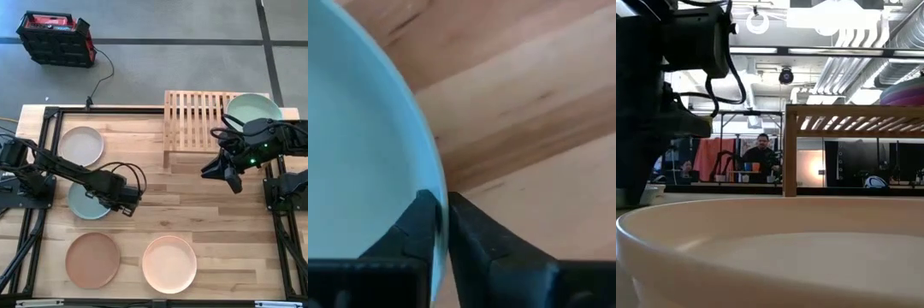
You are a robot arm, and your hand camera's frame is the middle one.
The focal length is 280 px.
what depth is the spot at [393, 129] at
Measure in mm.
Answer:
105 millimeters
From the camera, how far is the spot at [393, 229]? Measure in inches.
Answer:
2.8 inches
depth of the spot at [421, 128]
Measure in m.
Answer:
0.098 meters
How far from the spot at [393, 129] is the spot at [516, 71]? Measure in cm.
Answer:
5.0 centimeters
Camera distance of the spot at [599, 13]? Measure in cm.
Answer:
10.4 centimeters
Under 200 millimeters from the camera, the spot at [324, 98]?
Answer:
Yes
